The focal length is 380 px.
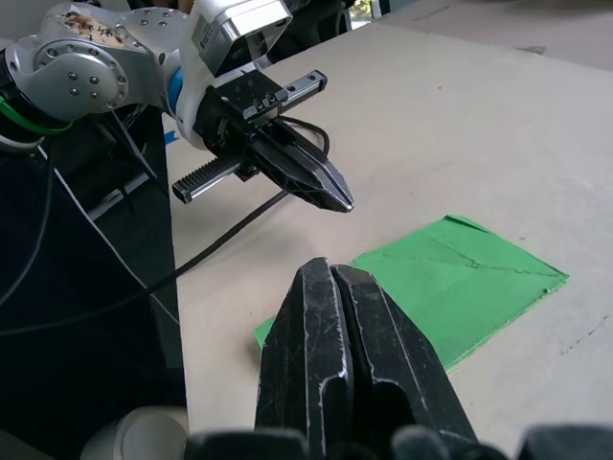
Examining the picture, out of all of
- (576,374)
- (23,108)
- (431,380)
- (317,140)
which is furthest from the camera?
(317,140)

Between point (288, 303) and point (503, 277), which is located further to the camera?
point (503, 277)

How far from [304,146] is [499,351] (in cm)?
14.9

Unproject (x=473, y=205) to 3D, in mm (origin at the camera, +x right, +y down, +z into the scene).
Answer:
(107, -14, 239)

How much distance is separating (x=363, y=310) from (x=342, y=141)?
29.5 centimetres

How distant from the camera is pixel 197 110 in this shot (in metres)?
0.23

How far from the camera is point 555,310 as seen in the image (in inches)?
6.73

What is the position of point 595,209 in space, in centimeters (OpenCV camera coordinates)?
(16.0, -1.0, 20.5)

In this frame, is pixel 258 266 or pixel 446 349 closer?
pixel 446 349

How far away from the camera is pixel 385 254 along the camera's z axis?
0.755 ft

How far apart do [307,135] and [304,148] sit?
0.517 feet

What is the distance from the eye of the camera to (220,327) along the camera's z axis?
0.24 metres

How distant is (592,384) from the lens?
0.14 m

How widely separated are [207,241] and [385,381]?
0.27m

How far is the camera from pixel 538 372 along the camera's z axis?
6.07 inches

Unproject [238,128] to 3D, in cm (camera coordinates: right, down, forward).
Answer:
(-4.0, -5.8, 21.9)

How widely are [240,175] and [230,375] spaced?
0.408ft

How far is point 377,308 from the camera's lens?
73mm

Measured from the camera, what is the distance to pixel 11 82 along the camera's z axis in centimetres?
24.4

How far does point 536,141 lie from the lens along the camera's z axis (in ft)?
0.86

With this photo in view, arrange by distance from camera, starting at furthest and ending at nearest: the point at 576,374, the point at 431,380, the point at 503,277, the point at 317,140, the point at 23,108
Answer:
the point at 317,140 > the point at 23,108 > the point at 503,277 > the point at 576,374 > the point at 431,380

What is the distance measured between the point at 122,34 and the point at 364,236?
20.7 cm

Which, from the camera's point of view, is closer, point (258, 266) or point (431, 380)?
point (431, 380)
